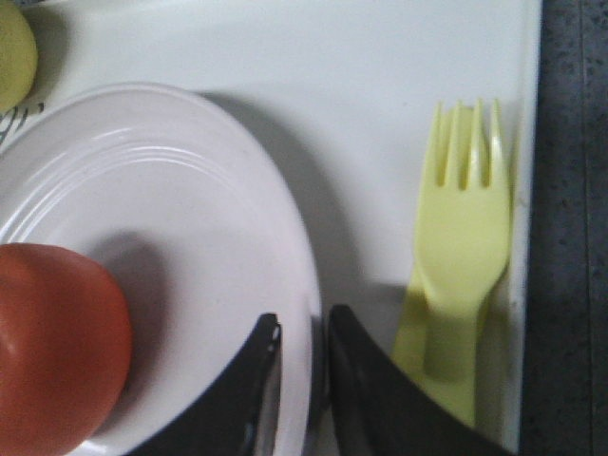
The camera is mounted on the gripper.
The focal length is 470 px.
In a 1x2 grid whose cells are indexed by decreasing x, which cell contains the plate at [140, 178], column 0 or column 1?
column 1
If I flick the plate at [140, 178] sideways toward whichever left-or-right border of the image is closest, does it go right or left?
left
